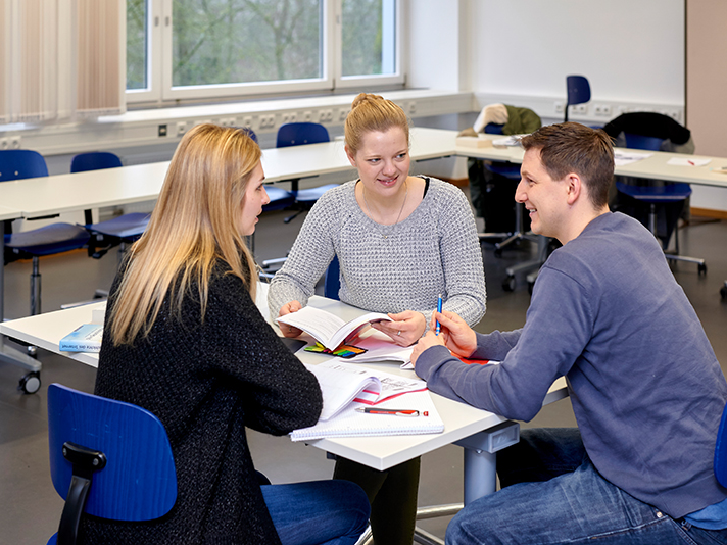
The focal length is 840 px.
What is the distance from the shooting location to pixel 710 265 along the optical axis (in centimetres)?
542

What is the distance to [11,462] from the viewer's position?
2.93 meters

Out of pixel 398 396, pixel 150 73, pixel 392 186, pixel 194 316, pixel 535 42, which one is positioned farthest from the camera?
pixel 535 42

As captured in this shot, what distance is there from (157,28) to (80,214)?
1565 millimetres

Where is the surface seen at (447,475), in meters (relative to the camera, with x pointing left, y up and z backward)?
(-0.28, -0.68, -2.82)

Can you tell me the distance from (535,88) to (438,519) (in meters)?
5.89

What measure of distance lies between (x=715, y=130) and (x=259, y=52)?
3.78 metres

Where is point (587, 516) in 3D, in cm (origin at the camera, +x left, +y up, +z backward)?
(-40, -44, -150)

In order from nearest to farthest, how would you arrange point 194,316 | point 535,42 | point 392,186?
point 194,316
point 392,186
point 535,42

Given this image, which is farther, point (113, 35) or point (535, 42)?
point (535, 42)

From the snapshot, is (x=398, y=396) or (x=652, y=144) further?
(x=652, y=144)

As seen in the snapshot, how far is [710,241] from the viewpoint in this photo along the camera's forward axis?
6052 millimetres

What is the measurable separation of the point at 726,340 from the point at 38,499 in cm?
312

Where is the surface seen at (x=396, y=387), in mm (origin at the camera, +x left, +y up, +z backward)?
(-68, -236, -1731)

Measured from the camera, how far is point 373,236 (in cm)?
233

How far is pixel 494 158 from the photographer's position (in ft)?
16.8

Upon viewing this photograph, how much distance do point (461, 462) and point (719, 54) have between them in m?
4.77

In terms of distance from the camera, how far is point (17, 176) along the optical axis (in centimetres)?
431

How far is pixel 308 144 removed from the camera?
5.66 m

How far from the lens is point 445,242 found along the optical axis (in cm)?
231

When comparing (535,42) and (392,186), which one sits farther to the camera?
(535,42)

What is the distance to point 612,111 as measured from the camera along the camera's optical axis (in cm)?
716

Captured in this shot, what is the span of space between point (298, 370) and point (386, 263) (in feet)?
2.88
